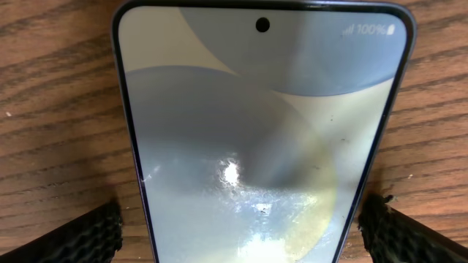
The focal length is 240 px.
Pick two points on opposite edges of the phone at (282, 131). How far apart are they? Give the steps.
Physical span ≈ 7.6 cm
Edge pixels: (129, 131), (382, 131)
Span in pixels = 382 − 129 = 253 px
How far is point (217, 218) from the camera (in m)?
0.086
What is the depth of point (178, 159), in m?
0.075
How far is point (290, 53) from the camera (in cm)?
6.0
